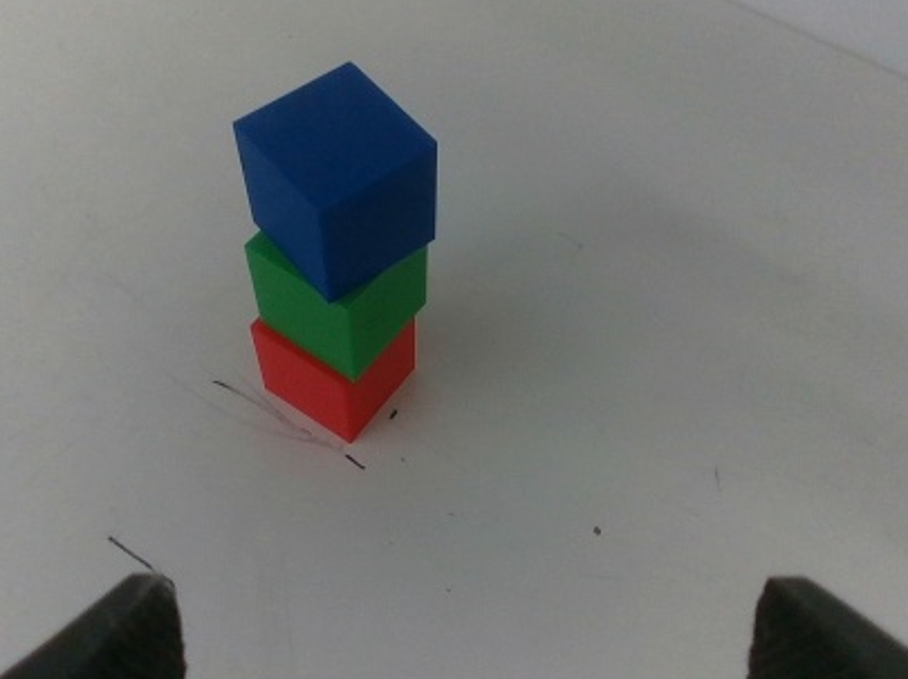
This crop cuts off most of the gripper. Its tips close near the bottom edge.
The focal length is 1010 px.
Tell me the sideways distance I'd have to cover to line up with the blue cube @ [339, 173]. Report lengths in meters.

Around 0.031m left.

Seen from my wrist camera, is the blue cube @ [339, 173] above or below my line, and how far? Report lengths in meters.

Jog 0.021m up.

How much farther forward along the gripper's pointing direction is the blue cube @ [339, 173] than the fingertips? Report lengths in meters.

The blue cube @ [339, 173] is 0.229m ahead.

